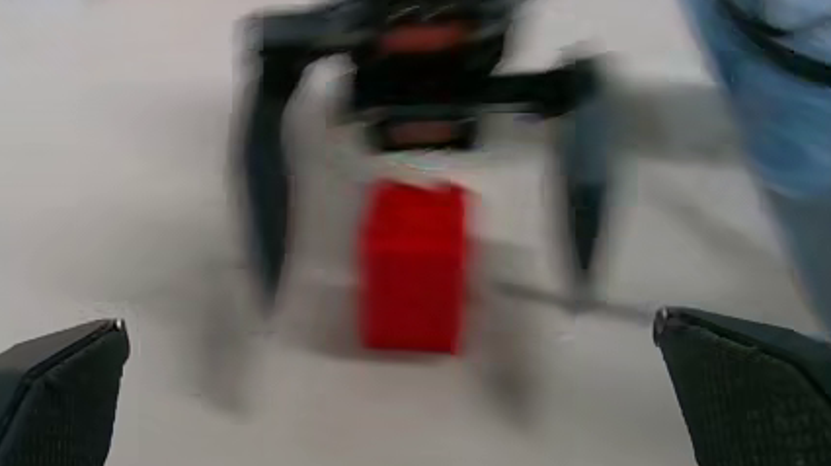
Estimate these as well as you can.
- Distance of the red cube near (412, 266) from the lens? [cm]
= 20.0
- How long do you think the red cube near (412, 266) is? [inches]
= 1.9
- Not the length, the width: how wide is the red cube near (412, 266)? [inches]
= 1.1
